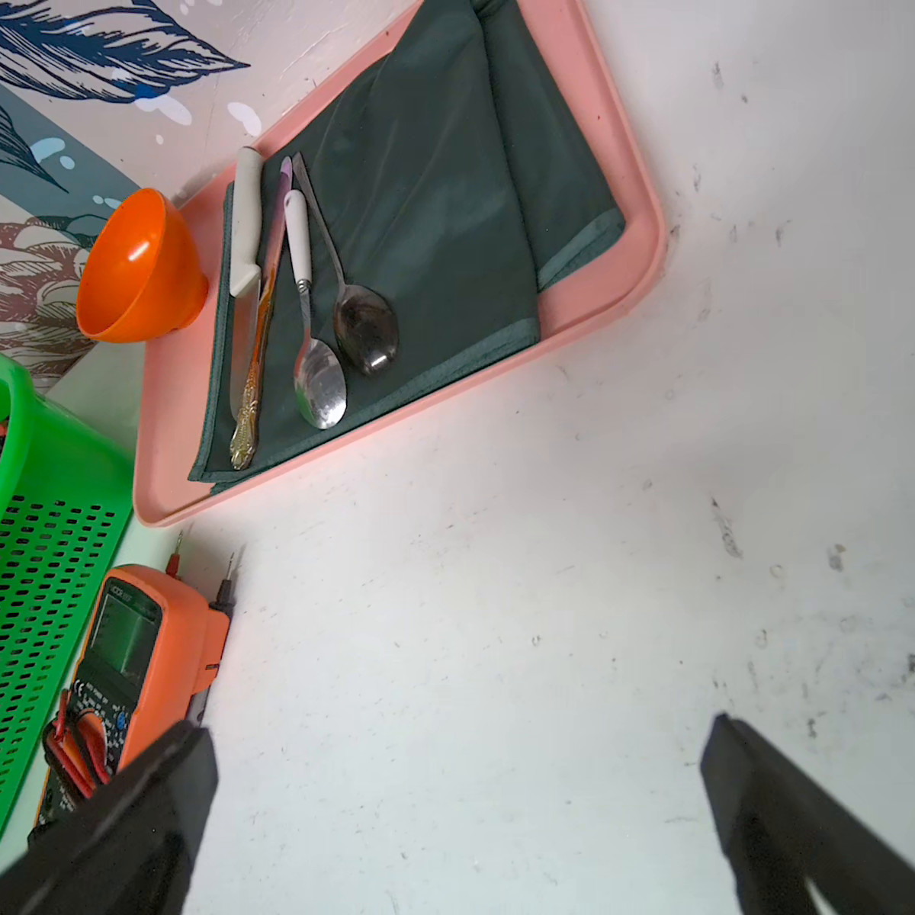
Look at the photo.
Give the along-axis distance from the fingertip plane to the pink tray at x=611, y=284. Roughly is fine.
18 centimeters

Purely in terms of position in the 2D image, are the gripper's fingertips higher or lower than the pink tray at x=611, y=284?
lower

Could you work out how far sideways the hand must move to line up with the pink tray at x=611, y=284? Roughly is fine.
7 centimeters right

